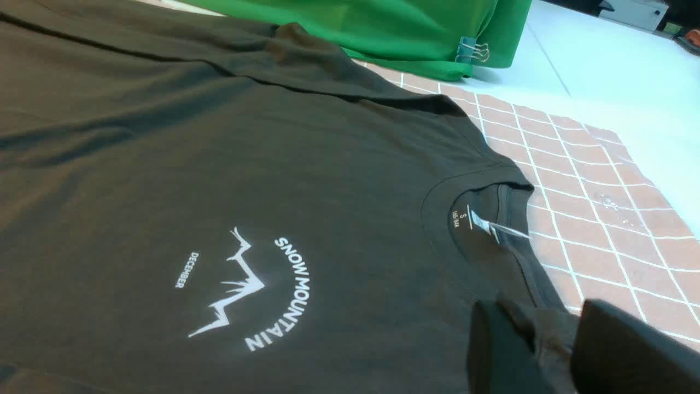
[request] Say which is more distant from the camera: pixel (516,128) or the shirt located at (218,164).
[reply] pixel (516,128)
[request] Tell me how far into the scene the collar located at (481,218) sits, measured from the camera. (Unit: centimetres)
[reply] 39.7 centimetres
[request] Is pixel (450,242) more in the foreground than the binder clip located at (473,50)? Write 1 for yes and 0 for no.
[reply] 1
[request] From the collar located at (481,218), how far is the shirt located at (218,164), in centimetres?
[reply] 20.9 centimetres
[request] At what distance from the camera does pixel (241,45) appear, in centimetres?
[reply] 49.1 centimetres
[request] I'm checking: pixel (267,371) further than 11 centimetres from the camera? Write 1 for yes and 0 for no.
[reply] 1
